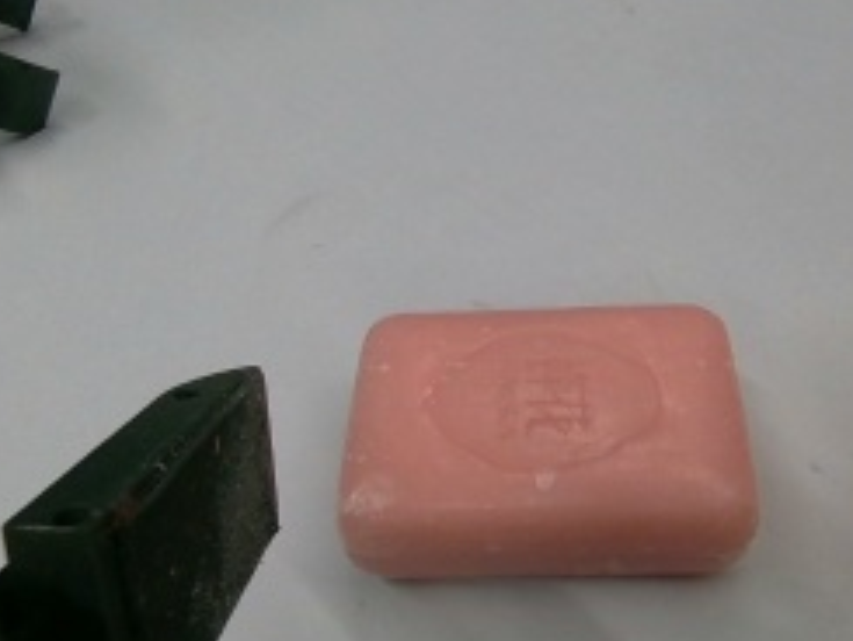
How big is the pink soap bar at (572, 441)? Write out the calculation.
True size: about 7.3 cm
Edges: (348, 445), (745, 439)
Size in pixels = sqrt((745 - 348)^2 + (445 - 439)^2) = 397 px
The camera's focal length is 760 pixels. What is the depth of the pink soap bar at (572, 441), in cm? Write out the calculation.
Depth = focal length * true size / size in pixels = 760 * 7.3 / 397 = 14.0 cm
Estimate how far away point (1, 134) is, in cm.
26.1
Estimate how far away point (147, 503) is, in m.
0.07
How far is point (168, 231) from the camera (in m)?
0.22
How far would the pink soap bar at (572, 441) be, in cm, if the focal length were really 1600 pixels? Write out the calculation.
Depth = focal length * true size / size in pixels = 1600 * 7.3 / 397 = 29.4 cm
